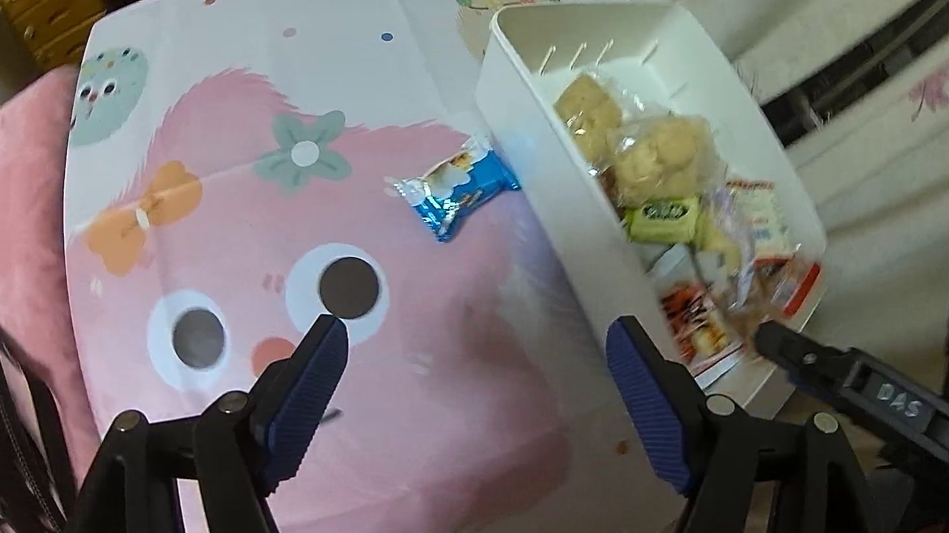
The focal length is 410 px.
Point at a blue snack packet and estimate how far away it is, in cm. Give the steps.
Location: (469, 178)
Opposite edges: (417, 213), (497, 155)
Apparent size = sqrt((497 - 417)^2 + (213 - 155)^2) = 99 px
Actual size ≈ 7.4 cm
Distance from the camera = focal length * actual size / apparent size = 410 * 7.4 / 99 = 30.6 cm
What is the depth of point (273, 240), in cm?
25.2
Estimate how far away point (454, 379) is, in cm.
25.1
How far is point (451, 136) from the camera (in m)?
0.316
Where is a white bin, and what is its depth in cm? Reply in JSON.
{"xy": [652, 48], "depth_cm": 39.1}
